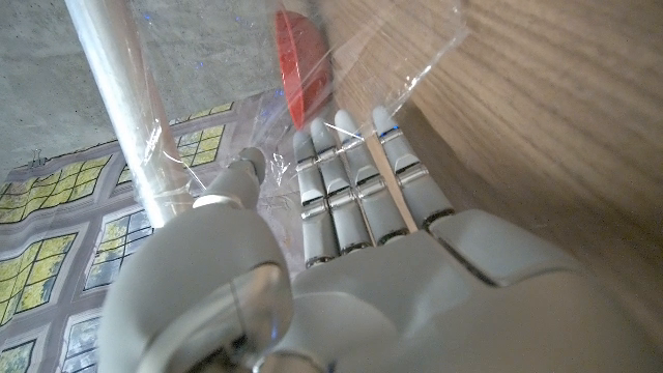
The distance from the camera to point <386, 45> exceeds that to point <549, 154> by 0.08 meters.
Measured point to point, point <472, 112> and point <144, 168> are 0.27 meters apart.
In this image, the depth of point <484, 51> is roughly 0.12 meters.
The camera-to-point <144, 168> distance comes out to 0.22 meters.
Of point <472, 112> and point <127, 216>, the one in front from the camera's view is point <472, 112>.
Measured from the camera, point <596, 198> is 0.09 meters away.
